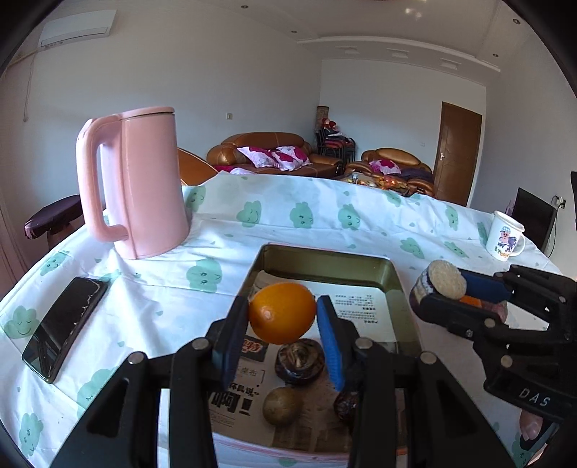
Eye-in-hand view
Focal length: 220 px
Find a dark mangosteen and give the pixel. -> (299,362)
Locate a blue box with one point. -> no blue box in view
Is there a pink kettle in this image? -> yes
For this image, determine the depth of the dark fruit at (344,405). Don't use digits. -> twelve centimetres
